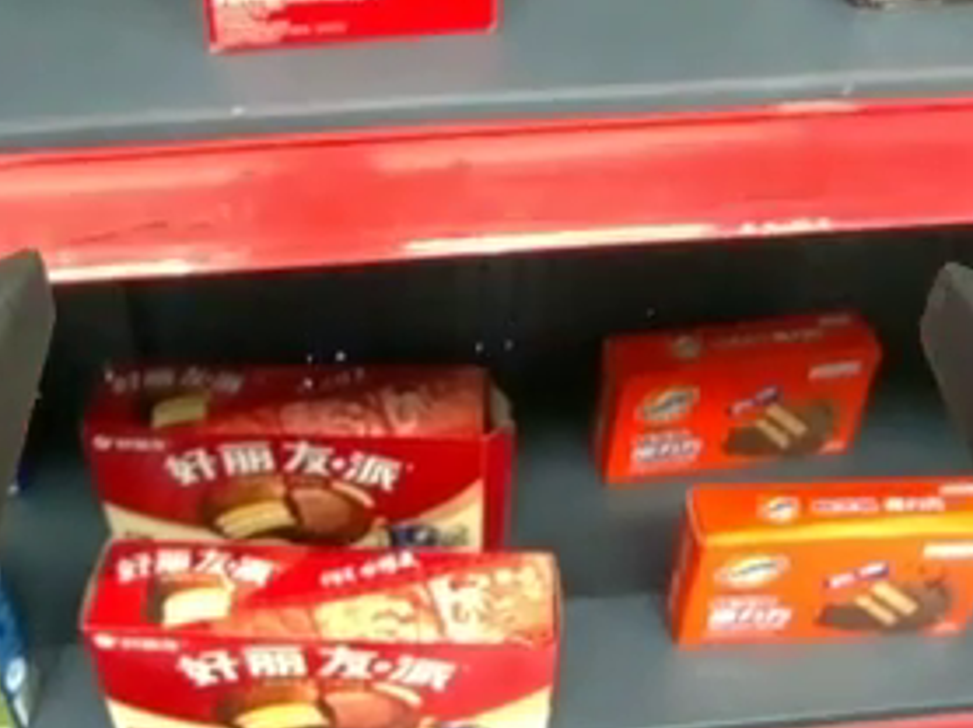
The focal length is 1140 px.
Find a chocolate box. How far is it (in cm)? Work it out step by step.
Location: (330, 456)
Edge pixels: (89, 458), (509, 458)
Span in the image = 509 − 89 = 420 px
Actual span ≈ 24.4 cm
Distance = focal length × actual span / span in the image = 1140 × 24.4 / 420 = 66.2 cm
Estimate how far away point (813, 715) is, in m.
0.619
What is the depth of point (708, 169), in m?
0.354
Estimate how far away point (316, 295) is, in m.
0.758
